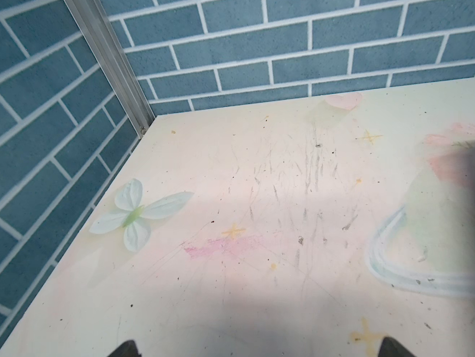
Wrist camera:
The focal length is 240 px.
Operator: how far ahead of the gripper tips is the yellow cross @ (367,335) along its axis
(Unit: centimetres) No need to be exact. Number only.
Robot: 5
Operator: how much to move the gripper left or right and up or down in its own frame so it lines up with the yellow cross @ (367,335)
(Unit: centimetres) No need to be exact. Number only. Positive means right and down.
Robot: 8, 6
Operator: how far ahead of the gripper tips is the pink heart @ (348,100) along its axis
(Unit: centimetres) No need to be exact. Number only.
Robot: 33
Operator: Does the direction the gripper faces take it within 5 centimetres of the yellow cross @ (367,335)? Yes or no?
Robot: no
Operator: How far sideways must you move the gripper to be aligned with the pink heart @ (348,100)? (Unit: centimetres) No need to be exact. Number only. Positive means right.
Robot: 14
